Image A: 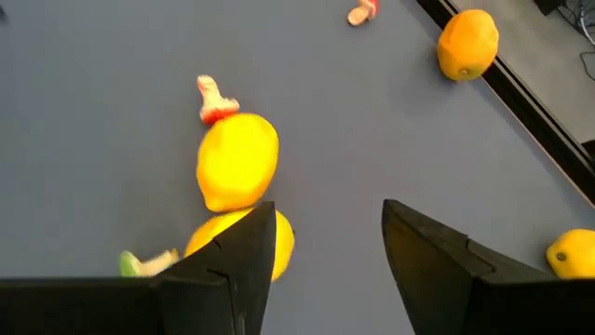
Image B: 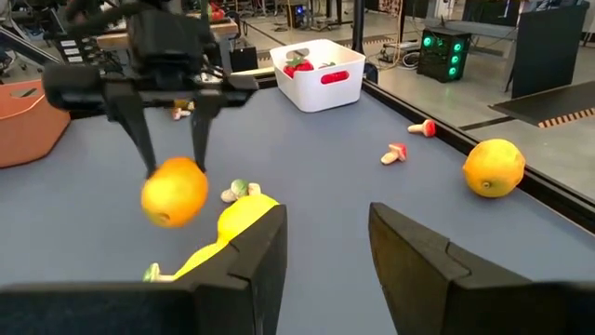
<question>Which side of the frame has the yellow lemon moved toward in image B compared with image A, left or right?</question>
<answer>Right</answer>
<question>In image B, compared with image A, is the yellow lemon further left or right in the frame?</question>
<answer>Right</answer>
